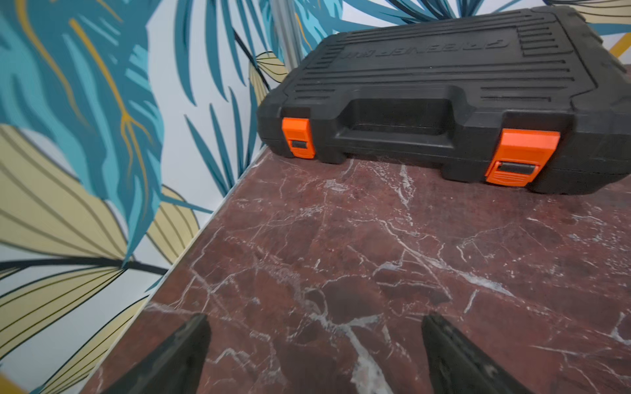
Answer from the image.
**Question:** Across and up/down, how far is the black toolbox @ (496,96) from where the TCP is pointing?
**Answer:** right by 0.162 meters; up by 0.074 meters

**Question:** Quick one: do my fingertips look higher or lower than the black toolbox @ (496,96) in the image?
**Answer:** lower

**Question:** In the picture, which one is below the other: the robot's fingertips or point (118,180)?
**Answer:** the robot's fingertips

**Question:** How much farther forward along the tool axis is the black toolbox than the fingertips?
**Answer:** 0.150 meters

